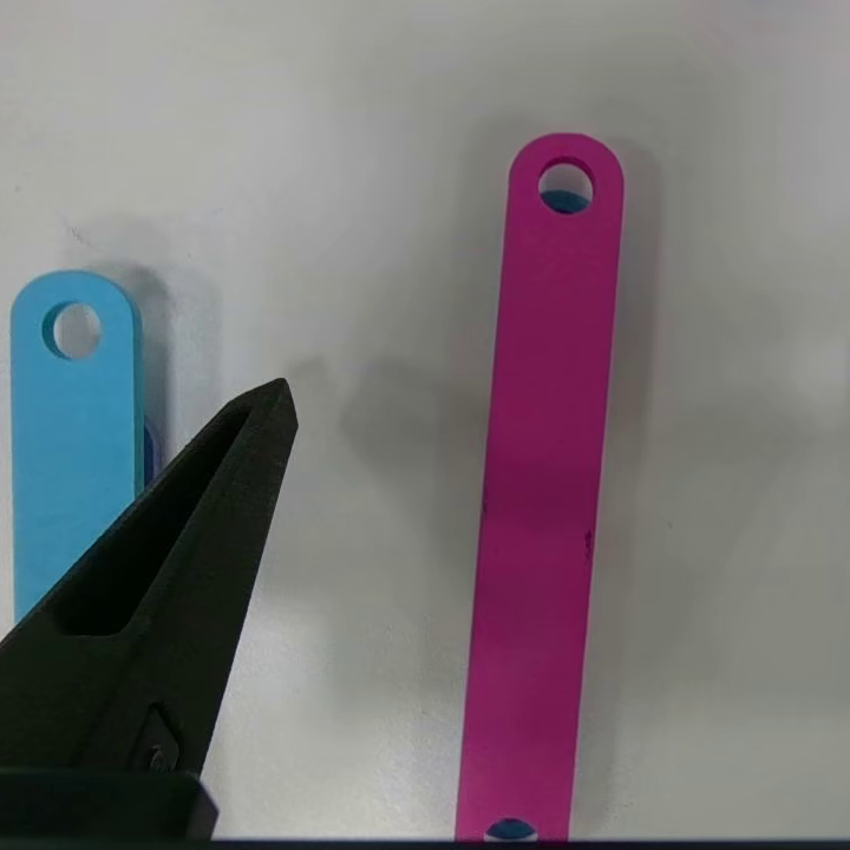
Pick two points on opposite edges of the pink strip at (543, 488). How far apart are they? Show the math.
Physical span ≈ 1.9 cm
Edges: (484, 484), (597, 493)
Span in pixels = sqrt((597 - 484)^2 + (493 - 484)^2) = 113 px
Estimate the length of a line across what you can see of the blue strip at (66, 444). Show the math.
Physical span ≈ 2.1 cm
Edges: (11, 445), (141, 443)
Span in pixels = sqrt((141 - 11)^2 + (445 - 443)^2) = 130 px
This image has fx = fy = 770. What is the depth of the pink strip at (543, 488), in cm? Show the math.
Distance from the camera = focal length * physical span / span in pixels = 770 * 1.9 / 113 = 12.9 cm
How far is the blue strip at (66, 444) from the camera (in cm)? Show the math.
Distance from the camera = focal length * physical span / span in pixels = 770 * 2.1 / 130 = 12.4 cm
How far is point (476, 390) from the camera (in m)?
0.14
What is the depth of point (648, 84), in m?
0.14
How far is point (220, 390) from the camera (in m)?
0.14
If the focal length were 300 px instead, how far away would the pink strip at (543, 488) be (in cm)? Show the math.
Distance from the camera = focal length * physical span / span in pixels = 300 * 1.9 / 113 = 5.0 cm
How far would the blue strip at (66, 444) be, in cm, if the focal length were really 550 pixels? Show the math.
Distance from the camera = focal length * physical span / span in pixels = 550 * 2.1 / 130 = 8.9 cm
